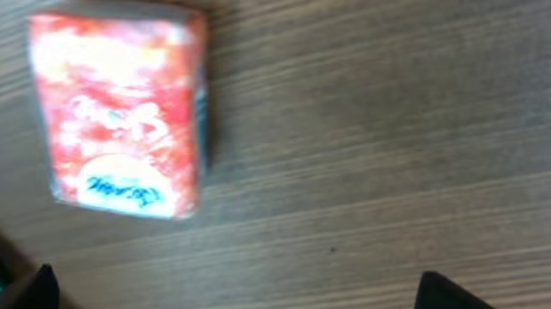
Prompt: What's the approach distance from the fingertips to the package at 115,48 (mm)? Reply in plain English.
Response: The package at 115,48 is 69 mm ahead.

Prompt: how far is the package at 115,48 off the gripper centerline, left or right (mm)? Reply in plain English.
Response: Probably 38 mm left.

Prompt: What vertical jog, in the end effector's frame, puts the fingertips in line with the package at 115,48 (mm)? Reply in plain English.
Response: Just 33 mm up.

